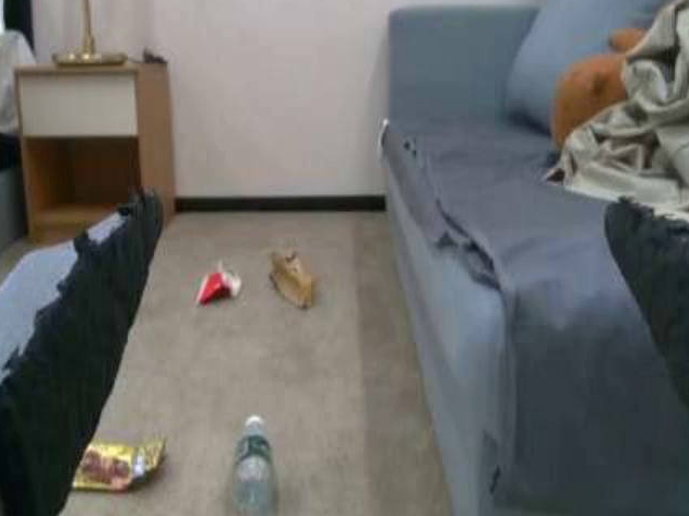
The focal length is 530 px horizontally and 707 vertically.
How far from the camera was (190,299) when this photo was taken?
141.4 cm

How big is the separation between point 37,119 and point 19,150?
0.167m

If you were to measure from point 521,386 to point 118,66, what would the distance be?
1.588 metres

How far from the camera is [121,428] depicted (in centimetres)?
96.3

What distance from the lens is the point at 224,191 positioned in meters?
2.083

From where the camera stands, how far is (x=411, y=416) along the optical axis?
101.1 centimetres

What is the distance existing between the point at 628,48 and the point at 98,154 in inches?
68.30

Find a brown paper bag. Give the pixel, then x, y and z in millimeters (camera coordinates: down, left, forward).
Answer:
(293,278), at (40, 134, 1413)

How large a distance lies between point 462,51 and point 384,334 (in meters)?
0.923

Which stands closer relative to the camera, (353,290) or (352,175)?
(353,290)

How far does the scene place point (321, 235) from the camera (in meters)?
1.869

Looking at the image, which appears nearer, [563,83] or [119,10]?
[563,83]

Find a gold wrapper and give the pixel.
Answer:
(118,465)

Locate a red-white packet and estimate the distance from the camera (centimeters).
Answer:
(220,285), 142.2 centimeters

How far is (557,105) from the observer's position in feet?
3.583

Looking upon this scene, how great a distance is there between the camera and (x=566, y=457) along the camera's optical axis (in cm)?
55.9

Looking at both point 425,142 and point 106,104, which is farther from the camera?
point 106,104

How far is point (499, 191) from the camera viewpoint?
90.0cm

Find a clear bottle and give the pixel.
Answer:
(253, 468)

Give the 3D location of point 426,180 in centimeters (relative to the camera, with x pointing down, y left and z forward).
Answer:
(-10.9, -15.3, 99.3)

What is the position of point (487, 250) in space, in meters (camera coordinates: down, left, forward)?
(-0.007, -0.172, 0.644)
